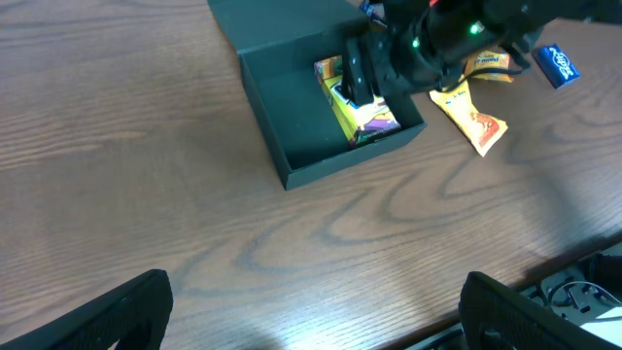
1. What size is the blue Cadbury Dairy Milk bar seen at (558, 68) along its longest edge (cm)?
8.0 centimetres.
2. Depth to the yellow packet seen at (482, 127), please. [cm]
49.6 centimetres.
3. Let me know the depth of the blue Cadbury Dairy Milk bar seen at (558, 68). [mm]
547 millimetres.
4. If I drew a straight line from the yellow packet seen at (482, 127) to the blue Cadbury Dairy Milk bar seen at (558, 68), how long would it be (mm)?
203 millimetres.
